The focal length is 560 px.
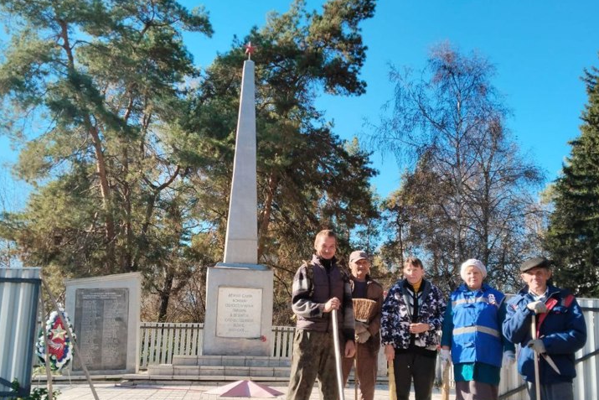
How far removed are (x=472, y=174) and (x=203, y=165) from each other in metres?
8.73

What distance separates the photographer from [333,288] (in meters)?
4.78

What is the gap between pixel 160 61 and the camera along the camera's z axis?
20399 millimetres

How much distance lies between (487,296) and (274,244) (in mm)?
16484

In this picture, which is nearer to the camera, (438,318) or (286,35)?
(438,318)

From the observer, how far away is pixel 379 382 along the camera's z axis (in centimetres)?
1015

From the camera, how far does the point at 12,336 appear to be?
559 cm

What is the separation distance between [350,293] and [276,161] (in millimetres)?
14307

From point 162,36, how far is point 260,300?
510 inches

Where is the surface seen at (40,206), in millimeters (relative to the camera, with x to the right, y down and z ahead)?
(-8476, 229, 18746)

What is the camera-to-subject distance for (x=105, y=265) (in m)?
19.0

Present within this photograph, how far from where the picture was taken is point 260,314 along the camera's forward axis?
10543 mm

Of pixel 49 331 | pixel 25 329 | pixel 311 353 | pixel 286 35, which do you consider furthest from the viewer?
pixel 286 35

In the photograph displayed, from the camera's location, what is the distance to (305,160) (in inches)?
798

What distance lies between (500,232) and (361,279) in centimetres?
1318

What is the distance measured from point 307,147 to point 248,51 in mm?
7558

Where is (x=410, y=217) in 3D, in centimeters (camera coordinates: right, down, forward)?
(379, 60, 1893)

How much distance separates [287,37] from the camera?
21.6 m

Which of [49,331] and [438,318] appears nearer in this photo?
[438,318]

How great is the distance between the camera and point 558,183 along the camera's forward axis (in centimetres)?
2398

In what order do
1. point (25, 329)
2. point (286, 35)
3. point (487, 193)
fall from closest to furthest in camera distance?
point (25, 329)
point (487, 193)
point (286, 35)

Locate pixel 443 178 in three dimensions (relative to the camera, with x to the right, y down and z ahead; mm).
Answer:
(4687, -707, 18094)
